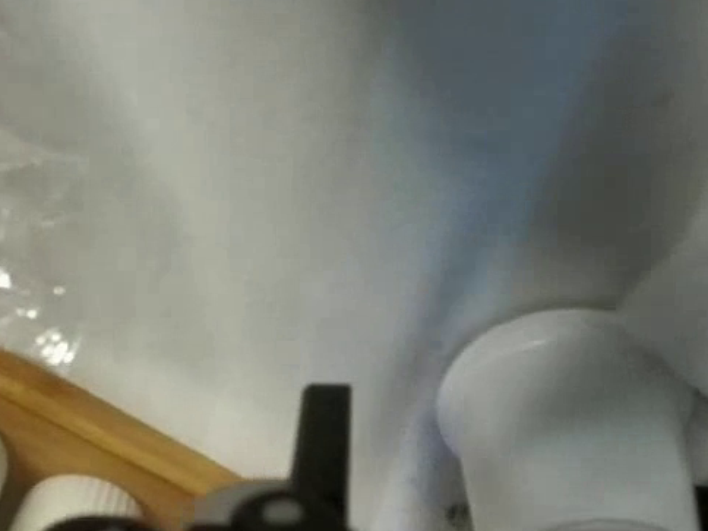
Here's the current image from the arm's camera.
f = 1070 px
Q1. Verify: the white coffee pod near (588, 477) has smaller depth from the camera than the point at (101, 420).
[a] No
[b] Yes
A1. b

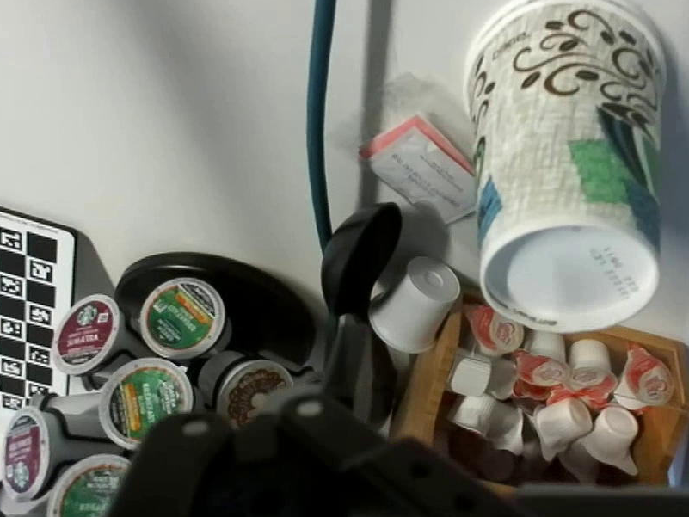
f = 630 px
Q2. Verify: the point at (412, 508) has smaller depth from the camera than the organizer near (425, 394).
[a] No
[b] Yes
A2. b

